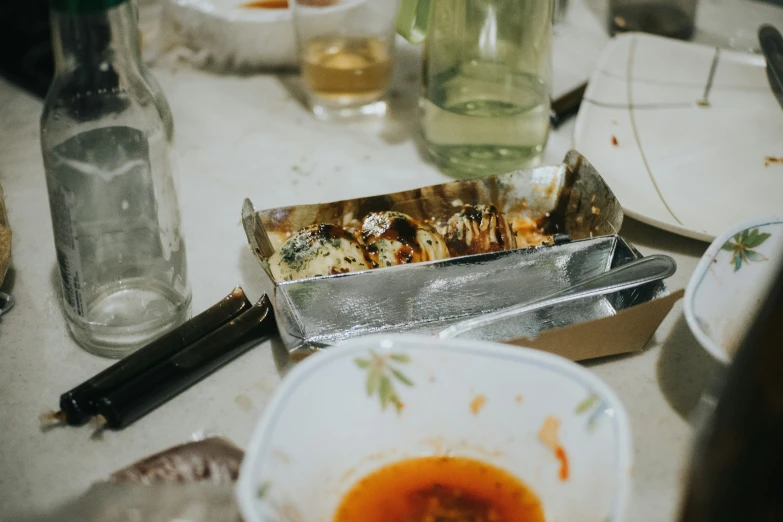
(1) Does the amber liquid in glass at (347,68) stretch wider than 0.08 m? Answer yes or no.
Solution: no
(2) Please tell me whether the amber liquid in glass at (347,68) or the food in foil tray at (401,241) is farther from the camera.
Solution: amber liquid in glass
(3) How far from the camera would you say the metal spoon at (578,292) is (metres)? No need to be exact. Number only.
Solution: 0.54
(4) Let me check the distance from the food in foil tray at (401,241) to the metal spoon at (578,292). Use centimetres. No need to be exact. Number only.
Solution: 9
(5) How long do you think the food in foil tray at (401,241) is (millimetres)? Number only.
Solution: 140
